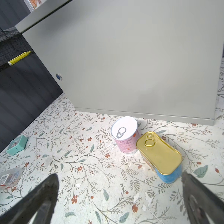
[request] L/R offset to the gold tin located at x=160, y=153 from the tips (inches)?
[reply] right 3.3 inches
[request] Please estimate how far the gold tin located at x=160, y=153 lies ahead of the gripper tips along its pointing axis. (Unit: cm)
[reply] about 13.2 centimeters
